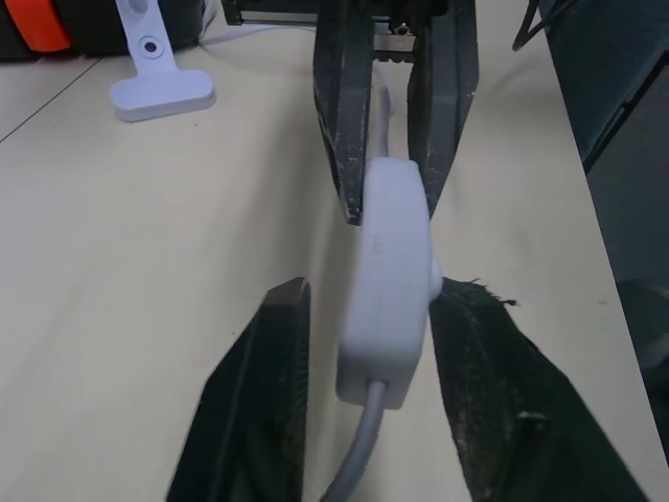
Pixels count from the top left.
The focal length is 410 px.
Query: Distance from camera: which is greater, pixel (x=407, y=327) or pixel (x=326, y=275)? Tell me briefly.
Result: Pixel (x=326, y=275) is the farther one.
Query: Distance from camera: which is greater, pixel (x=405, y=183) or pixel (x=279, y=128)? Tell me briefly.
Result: Pixel (x=279, y=128) is the farther one.
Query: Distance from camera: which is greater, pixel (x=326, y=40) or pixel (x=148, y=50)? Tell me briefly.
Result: Pixel (x=148, y=50) is the farther one.
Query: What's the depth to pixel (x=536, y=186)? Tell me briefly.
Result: About 256 mm.
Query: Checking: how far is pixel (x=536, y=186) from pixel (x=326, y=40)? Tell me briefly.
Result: About 197 mm apart.
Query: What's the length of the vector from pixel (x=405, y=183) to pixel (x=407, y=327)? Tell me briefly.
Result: roughly 34 mm
